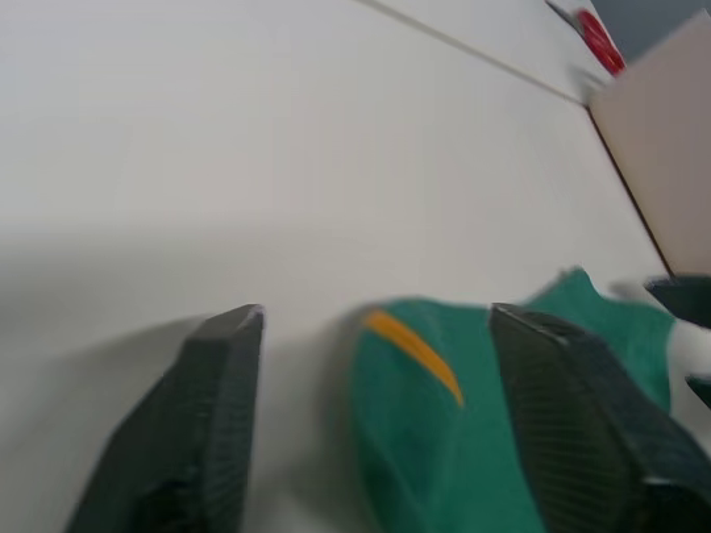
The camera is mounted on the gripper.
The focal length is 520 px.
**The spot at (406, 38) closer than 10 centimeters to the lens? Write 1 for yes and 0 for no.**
0

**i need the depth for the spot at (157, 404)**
About 6.4 centimeters.

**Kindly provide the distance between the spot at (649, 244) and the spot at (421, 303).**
About 33.4 centimeters.

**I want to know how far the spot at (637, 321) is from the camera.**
About 26.1 centimeters.

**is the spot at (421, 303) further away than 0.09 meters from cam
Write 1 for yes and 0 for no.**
1

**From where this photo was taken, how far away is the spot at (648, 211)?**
About 43.0 centimeters.

